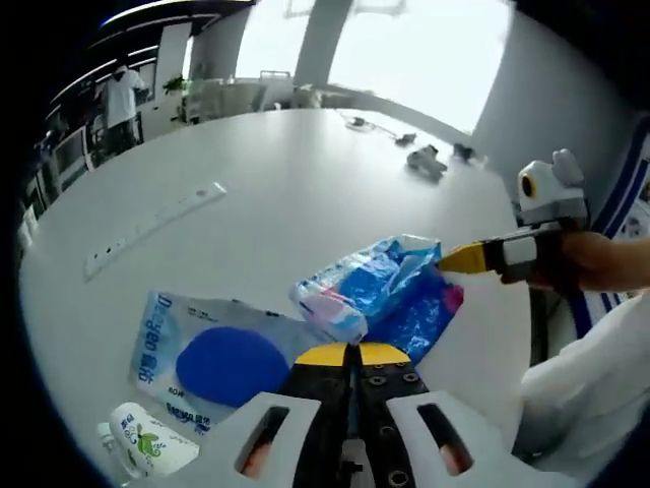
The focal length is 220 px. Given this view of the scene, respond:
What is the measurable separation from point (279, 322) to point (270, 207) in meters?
0.197

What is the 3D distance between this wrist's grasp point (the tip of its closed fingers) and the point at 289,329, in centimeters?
8.3

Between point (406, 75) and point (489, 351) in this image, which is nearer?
point (489, 351)

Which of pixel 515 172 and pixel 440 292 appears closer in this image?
pixel 440 292

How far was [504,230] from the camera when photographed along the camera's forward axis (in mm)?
506

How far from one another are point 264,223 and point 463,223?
42.0 centimetres

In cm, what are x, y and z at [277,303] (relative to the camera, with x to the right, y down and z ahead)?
(-7.1, 5.5, 21.2)

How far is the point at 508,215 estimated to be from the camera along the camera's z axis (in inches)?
24.58

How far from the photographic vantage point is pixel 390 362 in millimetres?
85

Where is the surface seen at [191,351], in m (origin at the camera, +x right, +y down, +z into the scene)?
(-0.136, 0.088, 0.138)

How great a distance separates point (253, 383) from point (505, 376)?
0.300m

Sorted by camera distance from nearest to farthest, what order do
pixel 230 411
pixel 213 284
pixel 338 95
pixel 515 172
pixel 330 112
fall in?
pixel 230 411
pixel 213 284
pixel 330 112
pixel 515 172
pixel 338 95

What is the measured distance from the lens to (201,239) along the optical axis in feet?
0.791

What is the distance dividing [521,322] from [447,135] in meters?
1.953

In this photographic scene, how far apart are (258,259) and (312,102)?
6.361 ft

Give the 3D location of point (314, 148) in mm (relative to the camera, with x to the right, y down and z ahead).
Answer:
(-87, -279, 542)

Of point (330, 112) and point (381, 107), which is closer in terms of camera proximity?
point (330, 112)

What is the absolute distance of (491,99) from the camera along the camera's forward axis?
121.6 cm

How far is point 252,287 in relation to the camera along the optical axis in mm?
217

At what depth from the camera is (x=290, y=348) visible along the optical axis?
0.579ft

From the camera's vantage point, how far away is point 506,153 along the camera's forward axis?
1392 mm

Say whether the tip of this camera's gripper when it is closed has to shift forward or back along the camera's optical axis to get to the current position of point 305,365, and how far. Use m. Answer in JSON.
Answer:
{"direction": "back", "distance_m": 0.036}

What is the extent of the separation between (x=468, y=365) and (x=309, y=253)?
245mm

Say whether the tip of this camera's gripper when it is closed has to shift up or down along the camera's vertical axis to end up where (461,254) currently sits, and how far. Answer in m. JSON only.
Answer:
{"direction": "up", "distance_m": 0.047}

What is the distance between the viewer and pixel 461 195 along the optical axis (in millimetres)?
579

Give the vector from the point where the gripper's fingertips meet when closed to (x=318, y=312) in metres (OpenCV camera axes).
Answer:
(-0.014, -0.013, 0.002)

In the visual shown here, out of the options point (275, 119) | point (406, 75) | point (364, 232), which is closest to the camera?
point (364, 232)
